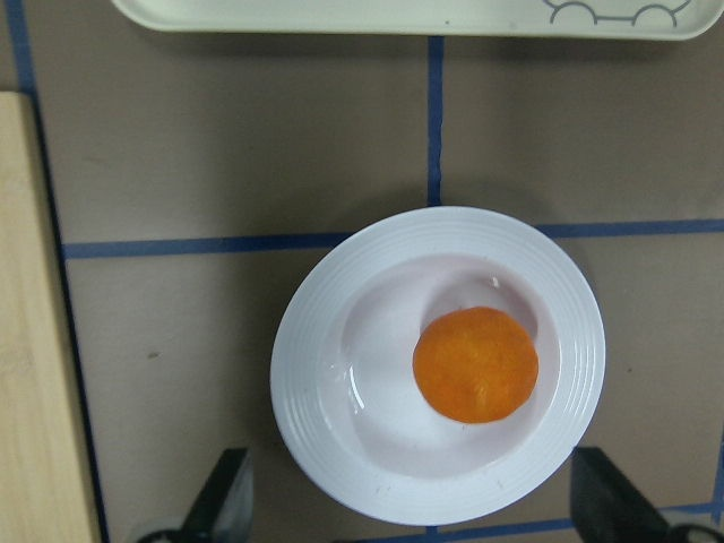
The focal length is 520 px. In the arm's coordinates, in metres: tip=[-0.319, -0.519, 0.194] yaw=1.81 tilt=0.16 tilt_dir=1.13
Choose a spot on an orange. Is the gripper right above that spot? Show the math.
Orange: at (473, 359)
Going straight down, the gripper lands at: (349, 306)
Error right in the picture ≈ 0.067 m
Error up in the picture ≈ -0.021 m
Picture right, in the arm's axes = (cos(yaw), sin(yaw)) = (cos(1.81), sin(1.81)) = (-0.237, 0.972)
Picture up, in the arm's axes = (-sin(yaw), cos(yaw)) = (-0.972, -0.237)
Move = error right · picture right + error up · picture up = 0.067 · (-0.237, 0.972) + (-0.021) · (-0.972, -0.237) = (0.005, 0.070) m
New position = tip + move = (-0.319, -0.519) + (0.005, 0.070) = (-0.314, -0.449) m
Length of the move = √(0.005² + 0.070²) = 0.070 m
Lined up (within 0.02 m)? 0.070 ≥ 0.02, so no
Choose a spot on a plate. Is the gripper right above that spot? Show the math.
Plate: at (360, 429)
Going straight down, the gripper lands at: (349, 306)
Error right in the picture ≈ 0.008 m
Error up in the picture ≈ -0.090 m
Picture right, in the arm's axes = (cos(yaw), sin(yaw)) = (cos(1.81), sin(1.81)) = (-0.237, 0.972)
Picture up, in the arm's axes = (-sin(yaw), cos(yaw)) = (-0.972, -0.237)
Move = error right · picture right + error up · picture up = 0.008 · (-0.237, 0.972) + (-0.090) · (-0.972, -0.237) = (0.086, 0.029) m
New position = tip + move = (-0.319, -0.519) + (0.086, 0.029) = (-0.233, -0.490) m
Length of the move = √(0.086² + 0.029²) = 0.091 m
Lined up (within 0.02 m)? 0.091 ≥ 0.02, so no
